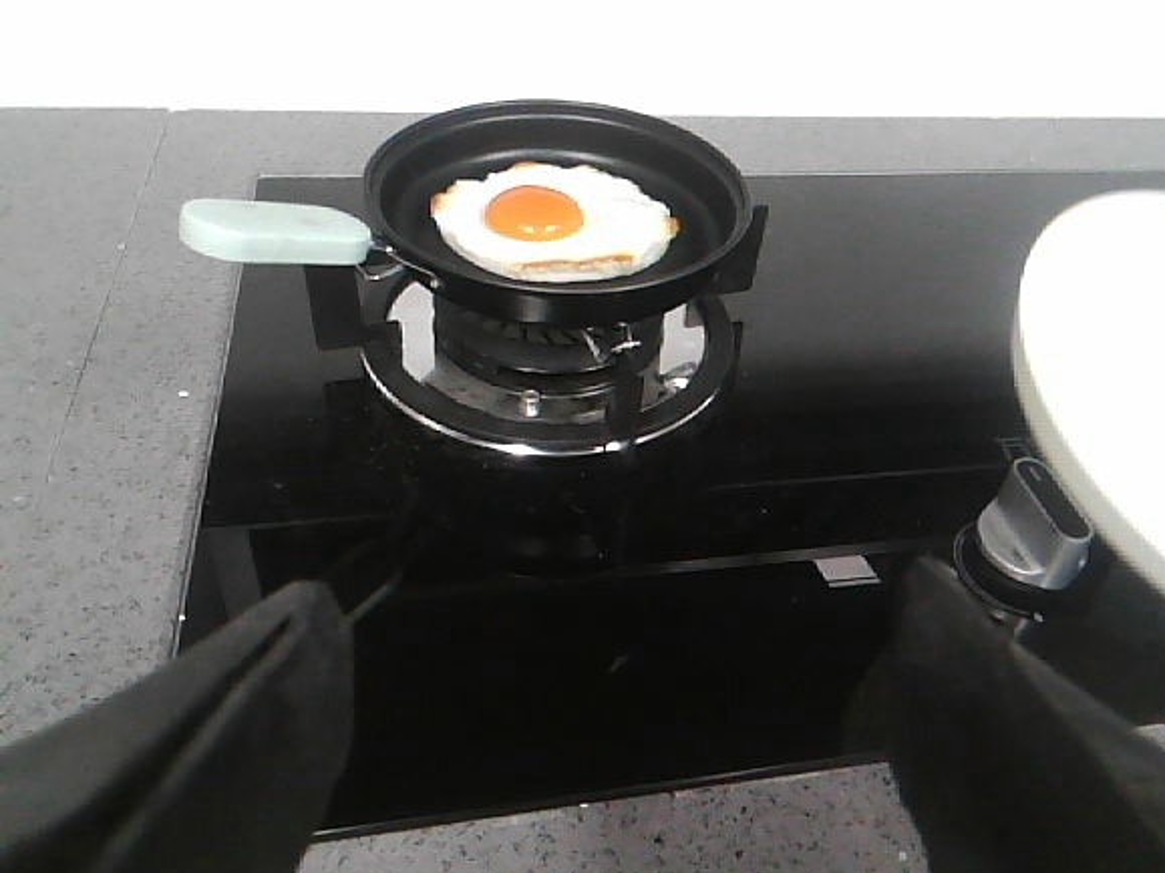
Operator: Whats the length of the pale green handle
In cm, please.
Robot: 6.2cm
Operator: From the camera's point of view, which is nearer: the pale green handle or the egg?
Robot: The pale green handle
